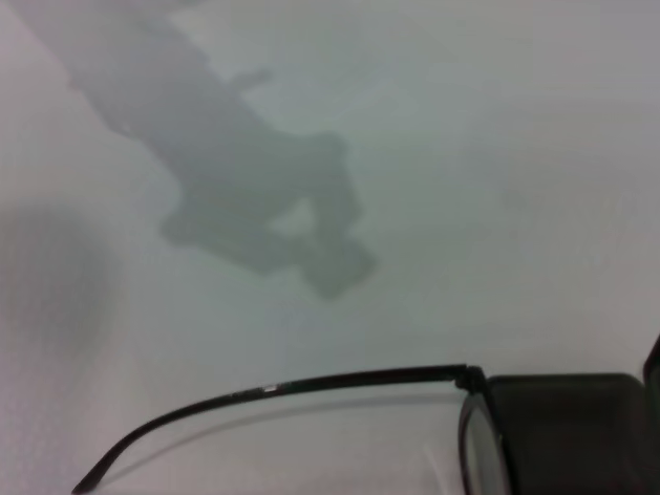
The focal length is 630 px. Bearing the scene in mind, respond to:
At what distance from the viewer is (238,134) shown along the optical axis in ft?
1.146

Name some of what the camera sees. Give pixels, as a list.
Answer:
- glasses (311, 383)

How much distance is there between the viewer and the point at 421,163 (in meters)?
0.342

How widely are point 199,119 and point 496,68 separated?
0.176 metres

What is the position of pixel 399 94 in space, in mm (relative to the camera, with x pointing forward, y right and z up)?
(365, 40, 88)

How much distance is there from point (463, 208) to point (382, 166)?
0.159ft

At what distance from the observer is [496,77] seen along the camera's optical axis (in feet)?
1.231

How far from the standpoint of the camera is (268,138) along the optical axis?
1.143 ft

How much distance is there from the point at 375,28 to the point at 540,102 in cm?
11.0

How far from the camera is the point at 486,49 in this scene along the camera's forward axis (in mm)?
387

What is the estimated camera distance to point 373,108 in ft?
1.177

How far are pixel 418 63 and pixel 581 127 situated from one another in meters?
0.100

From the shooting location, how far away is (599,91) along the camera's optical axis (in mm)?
374

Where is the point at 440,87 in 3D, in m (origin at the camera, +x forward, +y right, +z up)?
(0.369, 0.064, 0.093)

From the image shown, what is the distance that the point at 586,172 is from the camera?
34.4cm
